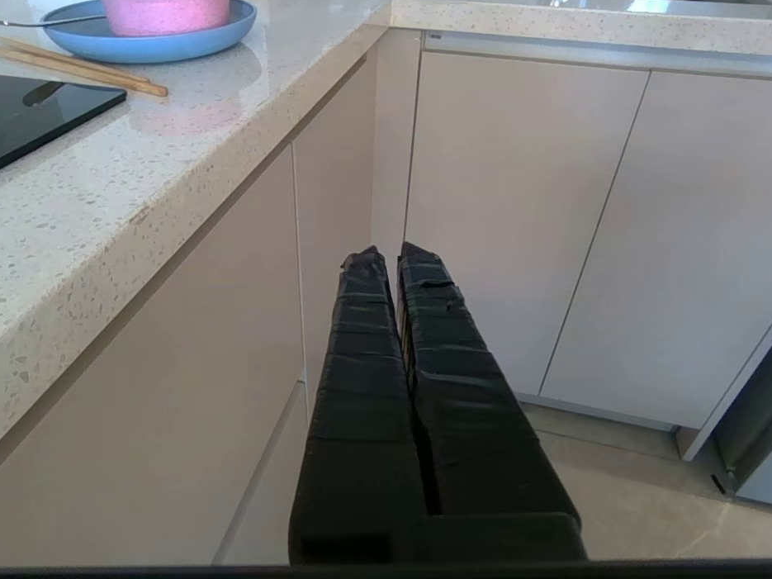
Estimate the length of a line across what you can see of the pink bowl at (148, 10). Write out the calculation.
Real size ≈ 10.1 cm
Endpoints: (105, 10), (229, 10)
Size in the image = 229 − 105 = 124 px
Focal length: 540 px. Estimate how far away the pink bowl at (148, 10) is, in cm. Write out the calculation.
Distance from the camera = focal length × real size / size in the image = 540 × 10.1 / 124 = 44.0 cm
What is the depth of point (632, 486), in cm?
101.5
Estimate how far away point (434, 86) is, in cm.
78.3
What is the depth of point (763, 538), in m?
0.95
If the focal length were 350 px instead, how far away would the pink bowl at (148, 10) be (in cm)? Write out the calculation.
Distance from the camera = focal length × real size / size in the image = 350 × 10.1 / 124 = 28.5 cm
